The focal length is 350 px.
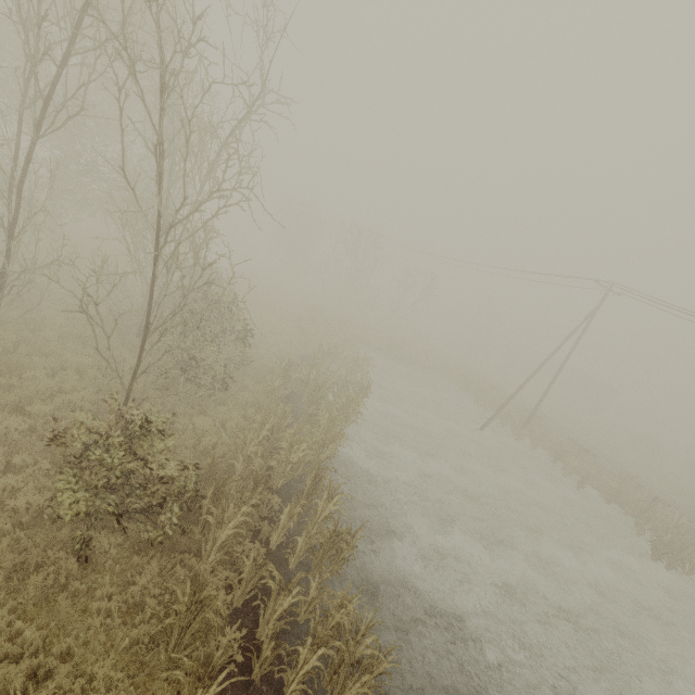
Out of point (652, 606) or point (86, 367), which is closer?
point (86, 367)

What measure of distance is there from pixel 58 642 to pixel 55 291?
14649 millimetres

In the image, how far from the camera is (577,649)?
9891mm

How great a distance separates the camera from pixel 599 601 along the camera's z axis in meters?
12.5

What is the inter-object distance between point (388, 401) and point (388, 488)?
9.28 metres

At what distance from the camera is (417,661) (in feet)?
24.6

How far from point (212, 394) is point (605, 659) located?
584 inches

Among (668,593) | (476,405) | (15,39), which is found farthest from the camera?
(476,405)

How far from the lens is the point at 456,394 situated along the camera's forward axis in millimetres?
31234

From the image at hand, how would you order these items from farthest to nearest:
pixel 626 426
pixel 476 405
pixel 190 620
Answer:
pixel 626 426 > pixel 476 405 > pixel 190 620

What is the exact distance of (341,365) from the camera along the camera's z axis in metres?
19.7

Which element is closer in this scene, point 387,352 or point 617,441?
point 387,352

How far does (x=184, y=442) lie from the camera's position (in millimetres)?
10055

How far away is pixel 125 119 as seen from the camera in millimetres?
22531

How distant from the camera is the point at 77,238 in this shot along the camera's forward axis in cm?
2362

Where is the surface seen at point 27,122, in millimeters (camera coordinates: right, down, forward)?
(-15084, -10628, 16391)

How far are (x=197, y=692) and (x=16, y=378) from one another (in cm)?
943

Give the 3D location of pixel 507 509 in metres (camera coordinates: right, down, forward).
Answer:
(7.29, 7.39, 15.81)

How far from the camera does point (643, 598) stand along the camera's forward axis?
547 inches

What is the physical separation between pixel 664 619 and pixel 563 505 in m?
5.96

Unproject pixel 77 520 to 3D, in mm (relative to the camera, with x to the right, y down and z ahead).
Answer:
(-5348, 3433, 6887)

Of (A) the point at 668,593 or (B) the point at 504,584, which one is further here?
(A) the point at 668,593
